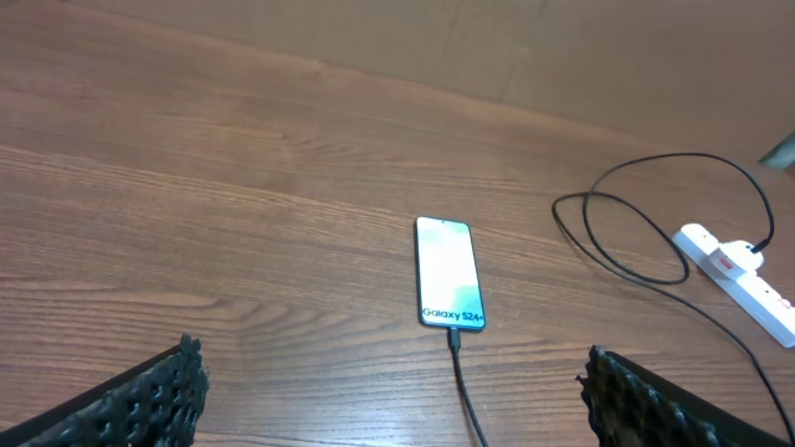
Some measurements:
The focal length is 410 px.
sideways move needed to align with the phone in metres?
Right by 0.058 m.

If the gripper moves 0.8 m in the direction it points, is it still short of the phone, or not?
Nope.

